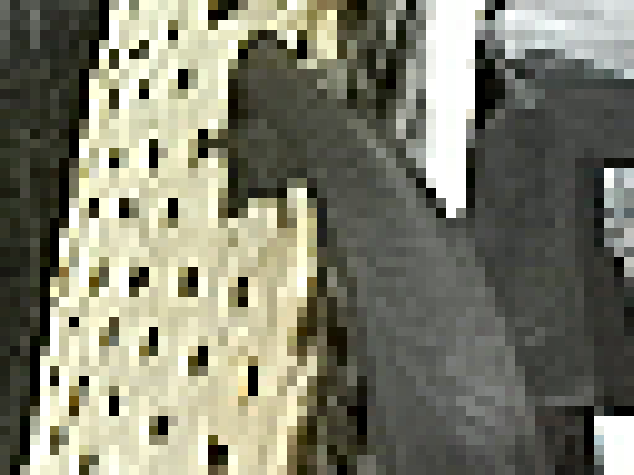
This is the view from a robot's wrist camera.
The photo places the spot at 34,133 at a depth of 26.9 centimeters.
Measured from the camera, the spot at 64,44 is 27.5 centimeters away.
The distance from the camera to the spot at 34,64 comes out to 27.0 centimeters.
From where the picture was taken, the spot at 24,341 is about 26.6 centimeters away.
